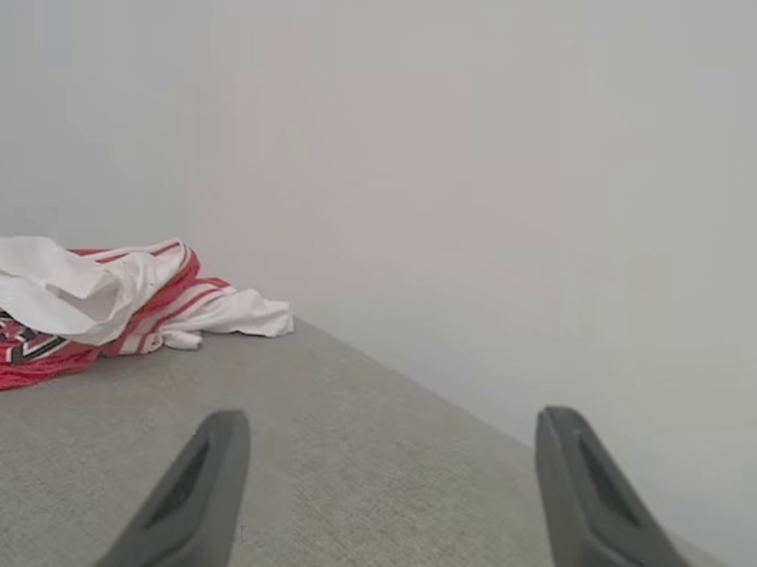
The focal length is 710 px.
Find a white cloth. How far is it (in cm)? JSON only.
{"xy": [76, 297], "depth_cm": 43.5}
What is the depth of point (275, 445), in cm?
42.4
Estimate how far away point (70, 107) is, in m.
0.85
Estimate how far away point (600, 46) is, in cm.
49.0
